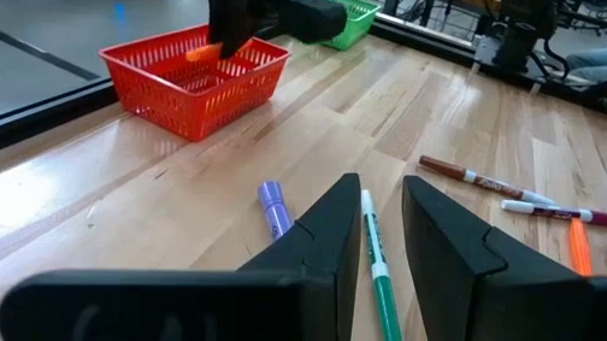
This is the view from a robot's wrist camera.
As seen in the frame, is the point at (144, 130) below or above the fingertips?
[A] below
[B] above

B

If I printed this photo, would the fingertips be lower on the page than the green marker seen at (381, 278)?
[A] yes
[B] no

B

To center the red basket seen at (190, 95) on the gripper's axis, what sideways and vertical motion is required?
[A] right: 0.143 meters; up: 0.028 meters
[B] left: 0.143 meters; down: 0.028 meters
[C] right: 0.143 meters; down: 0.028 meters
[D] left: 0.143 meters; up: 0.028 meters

B

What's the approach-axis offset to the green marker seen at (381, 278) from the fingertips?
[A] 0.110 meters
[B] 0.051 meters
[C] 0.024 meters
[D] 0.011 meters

A

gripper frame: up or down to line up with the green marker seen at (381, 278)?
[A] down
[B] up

A

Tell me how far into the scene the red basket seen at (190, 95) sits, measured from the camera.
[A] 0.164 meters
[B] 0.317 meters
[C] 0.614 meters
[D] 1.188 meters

B

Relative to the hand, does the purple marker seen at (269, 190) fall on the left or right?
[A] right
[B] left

B

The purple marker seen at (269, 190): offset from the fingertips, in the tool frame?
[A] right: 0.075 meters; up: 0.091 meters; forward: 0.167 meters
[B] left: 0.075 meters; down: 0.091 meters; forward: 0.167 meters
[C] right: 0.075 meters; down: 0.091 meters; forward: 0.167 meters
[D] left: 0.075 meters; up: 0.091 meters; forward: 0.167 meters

B

